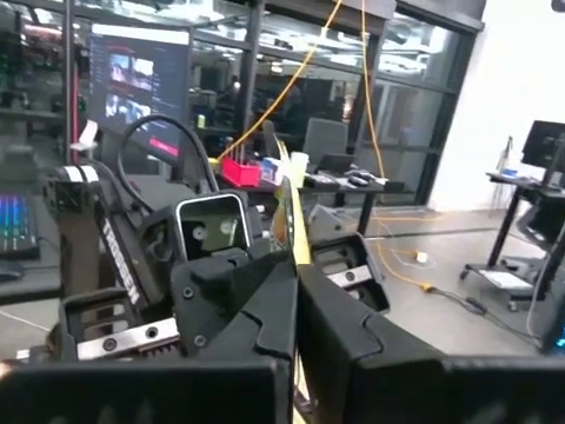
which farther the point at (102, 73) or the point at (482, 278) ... point at (482, 278)
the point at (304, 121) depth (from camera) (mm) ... 4396
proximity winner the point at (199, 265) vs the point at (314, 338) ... point at (314, 338)
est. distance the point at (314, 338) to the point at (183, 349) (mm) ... 127
